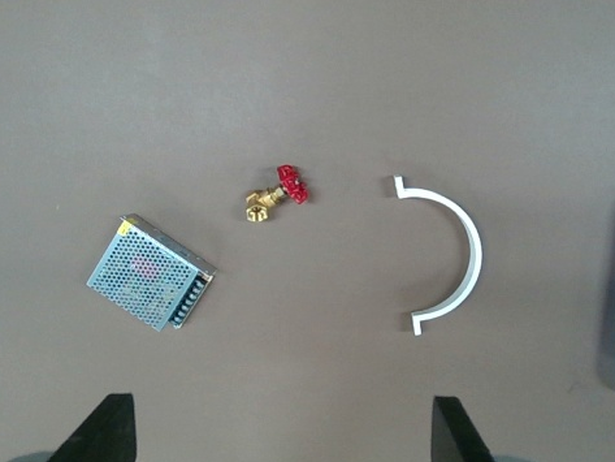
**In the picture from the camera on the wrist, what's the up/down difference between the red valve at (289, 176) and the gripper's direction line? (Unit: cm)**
up: 9.1

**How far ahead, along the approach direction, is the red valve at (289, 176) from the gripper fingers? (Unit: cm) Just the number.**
42.8

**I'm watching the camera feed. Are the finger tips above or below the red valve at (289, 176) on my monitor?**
below

